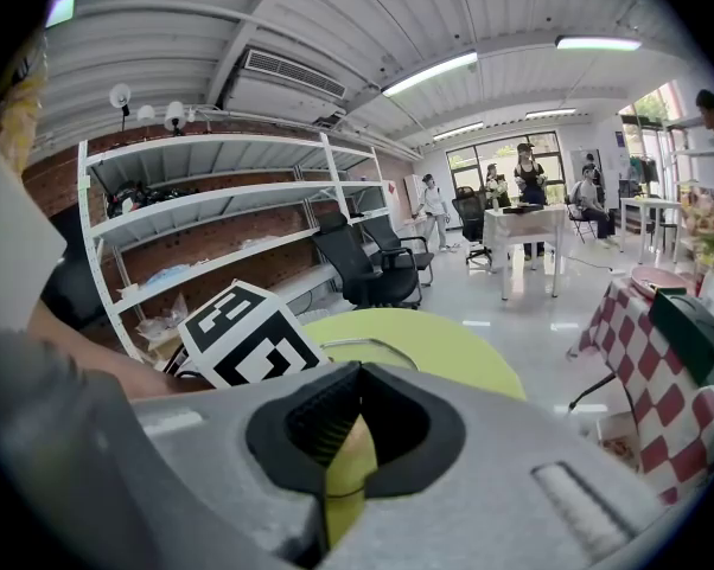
the surface at (410, 115) / the surface at (326, 290) distance (m) ... 3.68
the surface at (344, 276) ↔ the surface at (377, 148) distance (m) ... 3.52
depth reading for the surface at (220, 281) (m) ... 1.45
the surface at (502, 375) camera depth (m) ... 0.22
more distant: the surface at (410, 115) or the surface at (346, 251) ... surface at (410, 115)
the surface at (344, 276)/the surface at (326, 290) closer to camera ... surface at (344, 276)
